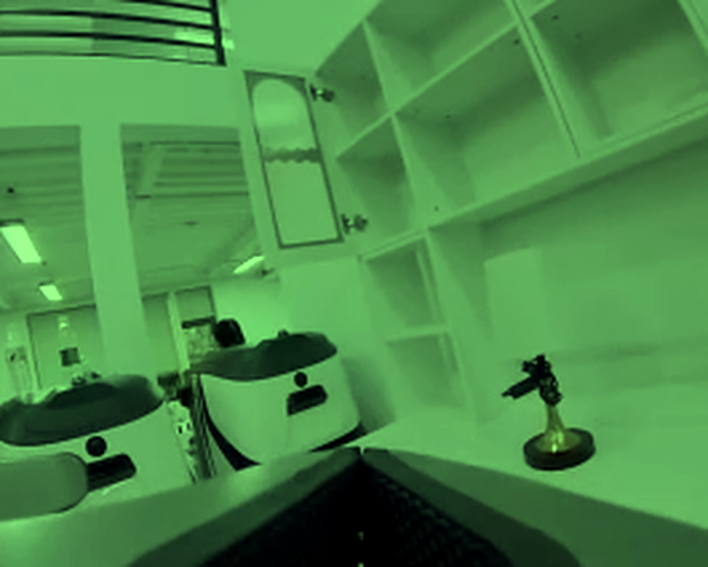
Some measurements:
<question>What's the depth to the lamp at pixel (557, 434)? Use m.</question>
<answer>0.69 m</answer>
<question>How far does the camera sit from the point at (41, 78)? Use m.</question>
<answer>1.79 m</answer>
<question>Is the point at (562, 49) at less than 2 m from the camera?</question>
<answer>yes</answer>
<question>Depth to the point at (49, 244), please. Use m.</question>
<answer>3.89 m</answer>
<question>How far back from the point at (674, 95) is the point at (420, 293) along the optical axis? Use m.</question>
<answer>0.66 m</answer>
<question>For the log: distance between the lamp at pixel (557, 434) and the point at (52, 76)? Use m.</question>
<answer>2.80 m</answer>
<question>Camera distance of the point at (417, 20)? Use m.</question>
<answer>1.08 m</answer>
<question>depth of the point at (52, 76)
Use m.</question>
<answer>1.83 m</answer>
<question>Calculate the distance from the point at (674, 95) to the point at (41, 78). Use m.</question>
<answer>2.80 m</answer>
